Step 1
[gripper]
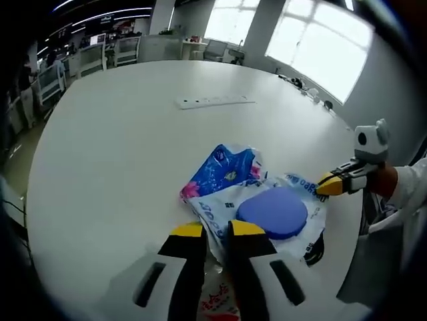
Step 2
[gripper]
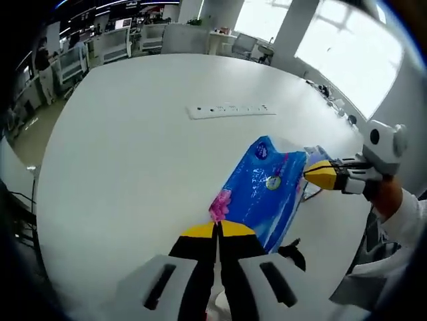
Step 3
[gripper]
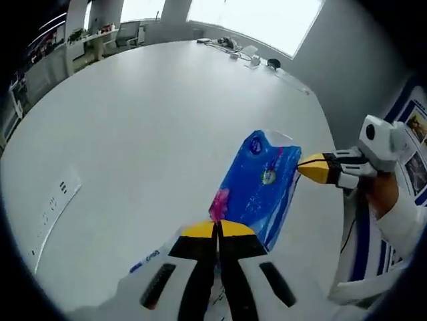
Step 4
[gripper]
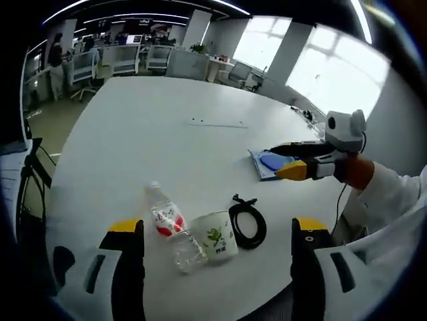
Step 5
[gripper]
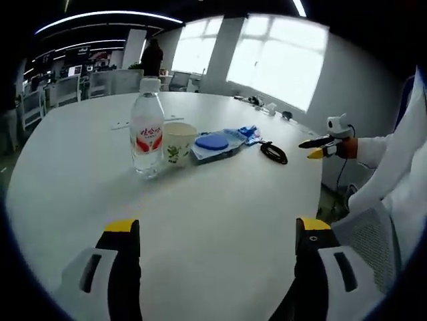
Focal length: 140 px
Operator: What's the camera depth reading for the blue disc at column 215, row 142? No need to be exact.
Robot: 40 cm.
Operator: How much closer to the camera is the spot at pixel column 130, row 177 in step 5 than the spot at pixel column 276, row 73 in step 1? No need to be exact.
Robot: 190 cm.
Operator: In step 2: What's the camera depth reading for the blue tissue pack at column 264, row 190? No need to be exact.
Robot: 14 cm.
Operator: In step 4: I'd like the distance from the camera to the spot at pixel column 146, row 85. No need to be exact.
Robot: 63 cm.
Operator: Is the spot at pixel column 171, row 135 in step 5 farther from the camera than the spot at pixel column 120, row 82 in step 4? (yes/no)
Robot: No.
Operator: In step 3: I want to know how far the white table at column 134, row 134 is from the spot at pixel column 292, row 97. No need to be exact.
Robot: 75 cm.
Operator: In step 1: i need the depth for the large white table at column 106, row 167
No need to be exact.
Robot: 18 cm.
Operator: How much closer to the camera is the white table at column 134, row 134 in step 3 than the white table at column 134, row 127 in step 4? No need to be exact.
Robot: 16 cm.
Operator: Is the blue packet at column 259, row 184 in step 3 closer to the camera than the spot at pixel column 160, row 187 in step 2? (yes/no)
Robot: Yes.
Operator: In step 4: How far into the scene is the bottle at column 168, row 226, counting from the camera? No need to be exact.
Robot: 19 cm.
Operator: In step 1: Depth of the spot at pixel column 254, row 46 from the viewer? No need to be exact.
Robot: 219 cm.
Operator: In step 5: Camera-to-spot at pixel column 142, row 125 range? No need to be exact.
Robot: 18 cm.
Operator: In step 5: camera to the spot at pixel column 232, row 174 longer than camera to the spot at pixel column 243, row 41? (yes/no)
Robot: No.
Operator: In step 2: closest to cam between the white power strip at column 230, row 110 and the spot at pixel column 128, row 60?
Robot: The white power strip at column 230, row 110.
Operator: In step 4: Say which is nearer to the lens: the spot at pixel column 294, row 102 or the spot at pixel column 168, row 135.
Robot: The spot at pixel column 168, row 135.
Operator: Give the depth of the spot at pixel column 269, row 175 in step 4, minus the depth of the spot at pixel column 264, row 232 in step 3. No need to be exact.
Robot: 29 cm.
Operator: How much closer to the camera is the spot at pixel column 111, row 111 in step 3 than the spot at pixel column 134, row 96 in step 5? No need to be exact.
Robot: 48 cm.
